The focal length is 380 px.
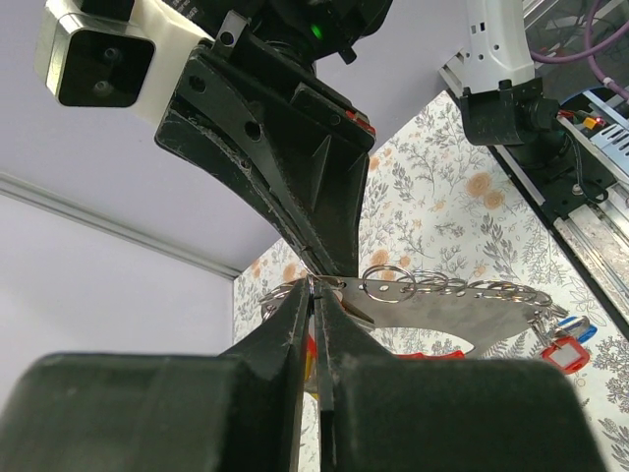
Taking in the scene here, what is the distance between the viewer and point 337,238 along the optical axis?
170 millimetres

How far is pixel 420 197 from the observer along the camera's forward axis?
655 millimetres

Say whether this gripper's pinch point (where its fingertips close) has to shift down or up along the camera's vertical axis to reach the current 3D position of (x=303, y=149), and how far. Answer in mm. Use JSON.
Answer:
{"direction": "up", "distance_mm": 65}

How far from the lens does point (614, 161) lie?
1.455ft

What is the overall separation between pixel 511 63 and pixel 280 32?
27.7cm

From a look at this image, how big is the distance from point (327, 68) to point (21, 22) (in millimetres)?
498

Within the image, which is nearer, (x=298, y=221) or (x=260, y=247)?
(x=298, y=221)

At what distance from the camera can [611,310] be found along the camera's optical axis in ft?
1.29

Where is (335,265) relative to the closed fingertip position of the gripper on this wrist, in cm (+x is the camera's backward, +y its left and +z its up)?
(-1.1, -1.2, 0.9)

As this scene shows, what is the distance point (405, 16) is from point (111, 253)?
0.79m

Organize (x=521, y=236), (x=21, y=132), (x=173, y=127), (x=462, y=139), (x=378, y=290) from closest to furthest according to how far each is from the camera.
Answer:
(x=378, y=290) → (x=173, y=127) → (x=521, y=236) → (x=462, y=139) → (x=21, y=132)

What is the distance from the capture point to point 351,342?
87 millimetres

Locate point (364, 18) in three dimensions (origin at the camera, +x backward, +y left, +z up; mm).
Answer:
(-265, -33, 156)

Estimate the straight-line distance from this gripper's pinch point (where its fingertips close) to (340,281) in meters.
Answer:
0.02

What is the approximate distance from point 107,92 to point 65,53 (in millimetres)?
26

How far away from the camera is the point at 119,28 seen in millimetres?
169

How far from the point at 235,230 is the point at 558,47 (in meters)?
0.76

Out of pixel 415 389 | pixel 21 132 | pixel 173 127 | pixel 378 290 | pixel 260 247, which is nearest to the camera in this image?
pixel 415 389

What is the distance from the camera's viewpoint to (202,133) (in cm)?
18.3

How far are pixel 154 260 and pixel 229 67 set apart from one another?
2.832 ft

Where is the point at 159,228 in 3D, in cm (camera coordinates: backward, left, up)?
(-94.4, 38.9, 3.1)

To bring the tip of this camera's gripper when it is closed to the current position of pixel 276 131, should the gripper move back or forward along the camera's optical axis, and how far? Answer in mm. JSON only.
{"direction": "forward", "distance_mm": 39}

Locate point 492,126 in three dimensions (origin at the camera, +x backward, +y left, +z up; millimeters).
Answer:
(-434, -201, 131)

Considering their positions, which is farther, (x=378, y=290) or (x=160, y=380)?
(x=378, y=290)

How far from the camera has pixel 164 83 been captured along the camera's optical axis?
19.2 centimetres

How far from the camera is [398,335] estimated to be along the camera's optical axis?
578mm

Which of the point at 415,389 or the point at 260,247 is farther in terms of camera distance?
the point at 260,247
